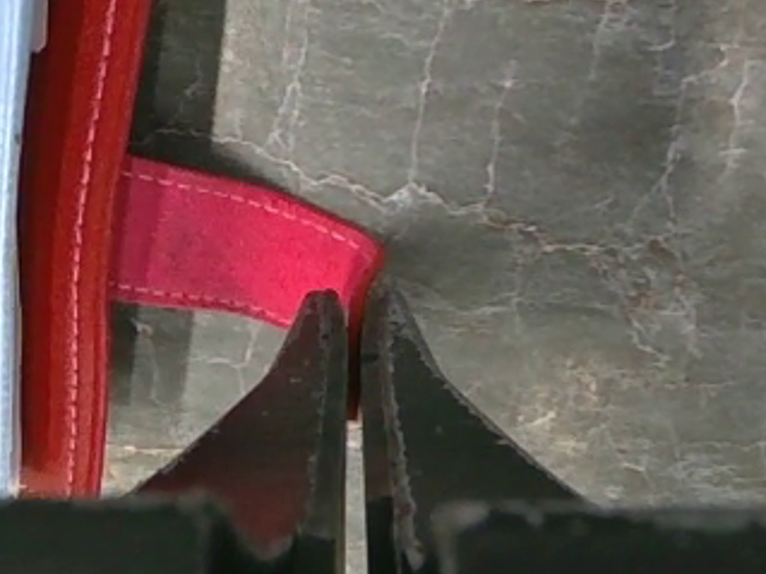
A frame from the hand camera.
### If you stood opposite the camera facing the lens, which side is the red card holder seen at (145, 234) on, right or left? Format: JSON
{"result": "right"}

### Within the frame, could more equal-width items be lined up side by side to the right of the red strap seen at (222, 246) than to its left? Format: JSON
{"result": "yes"}

